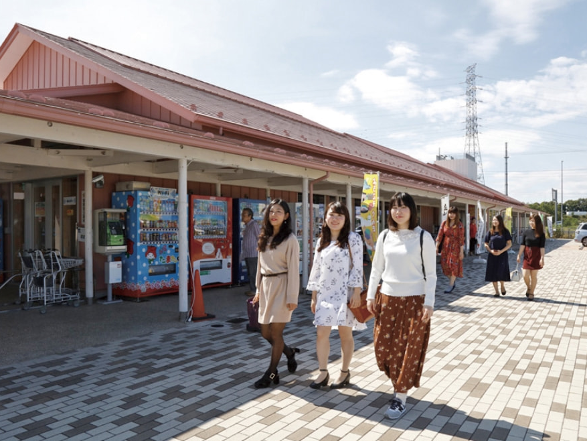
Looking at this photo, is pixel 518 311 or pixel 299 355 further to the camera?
pixel 518 311

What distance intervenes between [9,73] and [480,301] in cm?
1352

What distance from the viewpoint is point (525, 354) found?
17.7 feet

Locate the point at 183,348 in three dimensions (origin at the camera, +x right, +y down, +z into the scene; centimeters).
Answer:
(-135, 157, 565)

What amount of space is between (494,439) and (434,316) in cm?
440

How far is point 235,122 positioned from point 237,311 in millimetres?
4462

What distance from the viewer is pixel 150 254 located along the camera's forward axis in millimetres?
8969

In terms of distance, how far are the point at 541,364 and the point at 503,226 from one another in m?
4.87

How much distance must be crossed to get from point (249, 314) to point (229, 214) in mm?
4510

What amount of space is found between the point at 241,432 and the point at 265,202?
8281mm

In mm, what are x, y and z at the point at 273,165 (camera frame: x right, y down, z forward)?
(-377, -1026, 8630)

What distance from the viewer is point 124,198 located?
892 cm

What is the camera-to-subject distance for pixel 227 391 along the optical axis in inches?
167

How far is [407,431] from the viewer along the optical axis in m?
3.43

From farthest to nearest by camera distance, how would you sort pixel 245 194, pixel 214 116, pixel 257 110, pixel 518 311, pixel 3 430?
1. pixel 257 110
2. pixel 245 194
3. pixel 214 116
4. pixel 518 311
5. pixel 3 430

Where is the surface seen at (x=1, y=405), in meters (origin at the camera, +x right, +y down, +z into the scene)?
(-2.48, 1.57, 3.92)

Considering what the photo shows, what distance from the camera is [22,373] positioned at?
475 centimetres

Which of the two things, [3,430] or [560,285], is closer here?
[3,430]

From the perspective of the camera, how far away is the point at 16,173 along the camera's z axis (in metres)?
9.96

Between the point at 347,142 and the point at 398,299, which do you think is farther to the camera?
the point at 347,142

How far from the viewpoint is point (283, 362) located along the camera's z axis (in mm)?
5158

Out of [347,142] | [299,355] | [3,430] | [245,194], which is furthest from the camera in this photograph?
[347,142]

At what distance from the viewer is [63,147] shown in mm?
8123
